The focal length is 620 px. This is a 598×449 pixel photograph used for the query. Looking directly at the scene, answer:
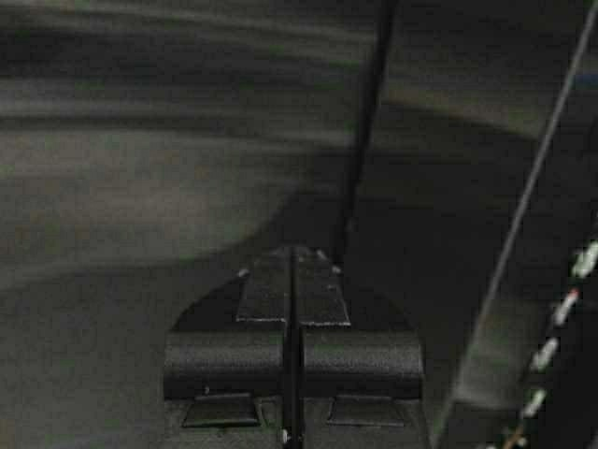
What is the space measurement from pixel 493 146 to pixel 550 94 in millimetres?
25

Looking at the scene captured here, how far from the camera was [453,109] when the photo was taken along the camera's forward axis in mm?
218

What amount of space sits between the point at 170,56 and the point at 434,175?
103mm

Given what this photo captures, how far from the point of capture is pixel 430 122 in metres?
0.23

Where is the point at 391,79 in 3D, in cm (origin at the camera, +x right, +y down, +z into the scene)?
(3.4, -6.1, 23.2)

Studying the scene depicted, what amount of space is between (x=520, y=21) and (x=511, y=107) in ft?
0.09

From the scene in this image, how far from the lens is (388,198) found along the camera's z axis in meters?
0.25

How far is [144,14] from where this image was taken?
0.18 meters

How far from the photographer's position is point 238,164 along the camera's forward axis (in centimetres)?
22.2

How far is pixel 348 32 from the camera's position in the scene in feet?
0.74

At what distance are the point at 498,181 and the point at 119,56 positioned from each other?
0.13 m

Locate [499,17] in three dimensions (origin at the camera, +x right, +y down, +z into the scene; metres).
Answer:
(0.064, -0.073, 0.200)

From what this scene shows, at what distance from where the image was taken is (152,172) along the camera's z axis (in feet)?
0.68

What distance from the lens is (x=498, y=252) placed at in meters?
0.22

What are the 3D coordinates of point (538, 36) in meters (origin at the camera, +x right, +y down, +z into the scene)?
(0.075, -0.065, 0.194)

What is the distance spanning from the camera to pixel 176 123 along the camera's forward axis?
201mm

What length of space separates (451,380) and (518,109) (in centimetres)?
11.4

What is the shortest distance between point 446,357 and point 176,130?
5.51 inches
